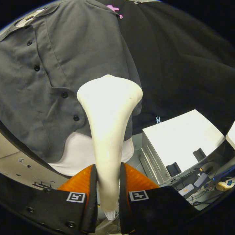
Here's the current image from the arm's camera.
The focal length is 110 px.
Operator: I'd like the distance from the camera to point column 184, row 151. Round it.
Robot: approximately 51 centimeters
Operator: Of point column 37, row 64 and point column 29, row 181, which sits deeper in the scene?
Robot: point column 29, row 181
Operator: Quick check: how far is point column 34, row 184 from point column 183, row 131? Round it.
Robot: approximately 119 centimeters
